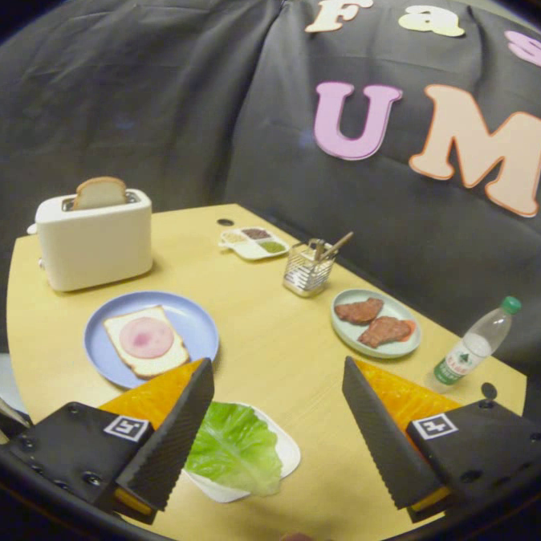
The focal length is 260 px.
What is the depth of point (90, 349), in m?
0.277
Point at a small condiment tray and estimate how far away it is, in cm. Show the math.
Location: (254, 243)
Endpoints: (219, 243), (287, 243)
Size in pixels = 287 - 219 = 68 px
Real size: about 19.3 cm
Distance = focal length * real size / size in pixels = 260 * 19.3 / 68 = 73.8 cm
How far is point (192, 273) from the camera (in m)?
0.559
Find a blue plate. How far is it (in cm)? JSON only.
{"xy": [191, 323], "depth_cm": 40.6}
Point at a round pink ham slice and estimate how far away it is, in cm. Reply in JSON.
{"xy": [147, 337], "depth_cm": 33.7}
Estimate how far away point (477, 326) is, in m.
0.317
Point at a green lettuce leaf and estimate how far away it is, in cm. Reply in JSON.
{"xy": [233, 447], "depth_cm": 24.2}
